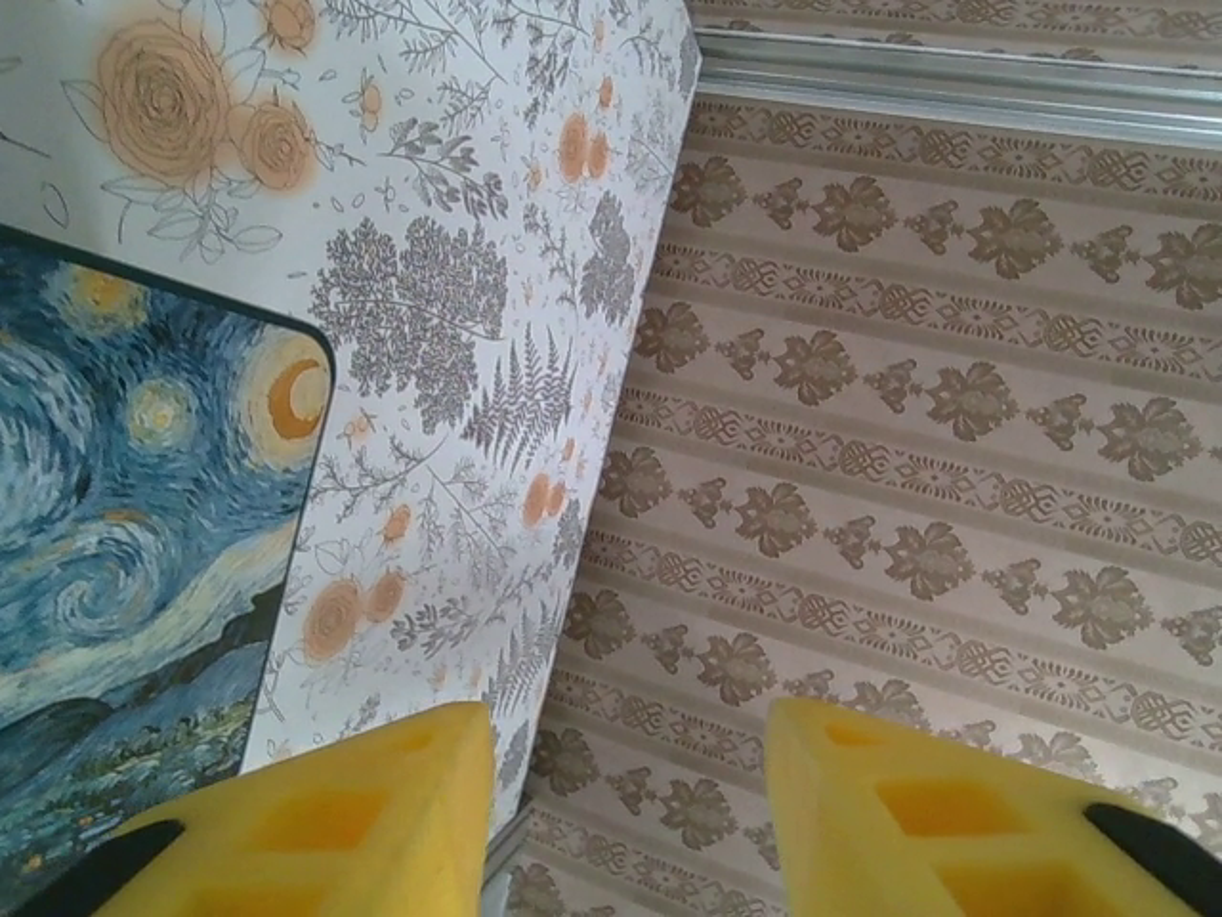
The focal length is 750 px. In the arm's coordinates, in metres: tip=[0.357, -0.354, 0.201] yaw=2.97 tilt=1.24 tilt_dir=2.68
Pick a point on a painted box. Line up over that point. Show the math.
Painted box: pixel (134, 556)
Spot straight below the gripper: (17, 531)
Offset right in the picture ≈ 0.013 m
Offset up in the picture ≈ -0.020 m
Picture right, in the arm's axes = (cos(yaw), sin(yaw)) = (cos(2.97), sin(2.97)) = (-0.985, 0.171)
Picture up, in the arm's axes = (-sin(yaw), cos(yaw)) = (-0.171, -0.985)
Move = offset right × picture right + offset up × picture up = 0.013 × (-0.985, 0.171) + (-0.020) × (-0.171, -0.985) = (-0.009, 0.022) m
New position = tip + move = (0.357, -0.354) + (-0.009, 0.022) = (0.348, -0.332) m
Distance to move = √((-0.009)² + 0.022²) = 0.024 m
Lined up before moving (within 0.02 m)? 0.024 ≥ 0.02, so no
